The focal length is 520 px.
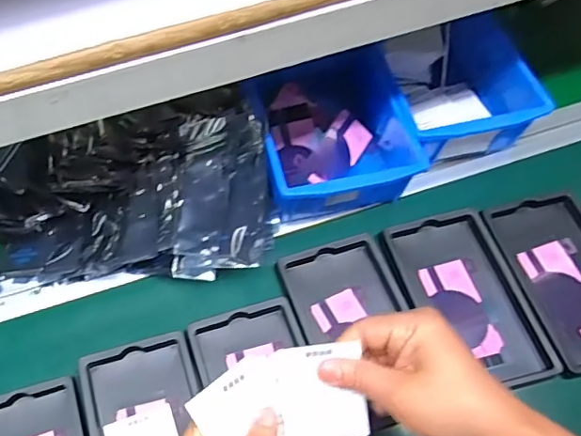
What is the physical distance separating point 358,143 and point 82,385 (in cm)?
34.6

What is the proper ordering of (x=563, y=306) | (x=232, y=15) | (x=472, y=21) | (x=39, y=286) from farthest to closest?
(x=472, y=21) → (x=563, y=306) → (x=39, y=286) → (x=232, y=15)

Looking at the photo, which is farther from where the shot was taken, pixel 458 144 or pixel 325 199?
pixel 458 144

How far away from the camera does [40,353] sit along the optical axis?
0.455m

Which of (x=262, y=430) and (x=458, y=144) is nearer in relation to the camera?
(x=262, y=430)

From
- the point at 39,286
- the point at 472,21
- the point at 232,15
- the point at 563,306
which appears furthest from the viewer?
the point at 472,21

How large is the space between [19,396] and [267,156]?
0.296 metres

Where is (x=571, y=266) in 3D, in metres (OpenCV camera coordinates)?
(0.246, 0.046, 0.521)

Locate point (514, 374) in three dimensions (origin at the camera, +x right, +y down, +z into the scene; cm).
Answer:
(18.6, 13.5, 47.9)

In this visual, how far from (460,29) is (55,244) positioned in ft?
1.550

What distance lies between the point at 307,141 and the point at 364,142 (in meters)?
0.058

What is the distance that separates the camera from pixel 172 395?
41.4cm

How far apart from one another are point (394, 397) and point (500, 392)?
0.197 ft

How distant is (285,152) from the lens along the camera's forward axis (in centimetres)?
54.0

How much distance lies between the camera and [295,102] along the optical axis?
559mm

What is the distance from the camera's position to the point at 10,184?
463 mm

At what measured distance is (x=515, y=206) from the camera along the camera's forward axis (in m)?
0.538

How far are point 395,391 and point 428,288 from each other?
0.181 metres

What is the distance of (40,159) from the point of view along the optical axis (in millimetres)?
447

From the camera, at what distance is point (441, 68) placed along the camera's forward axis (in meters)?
0.584

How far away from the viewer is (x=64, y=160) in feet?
1.483

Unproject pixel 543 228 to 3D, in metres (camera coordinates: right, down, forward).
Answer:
(0.232, 0.012, 0.543)

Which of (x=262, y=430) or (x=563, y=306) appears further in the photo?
(x=563, y=306)
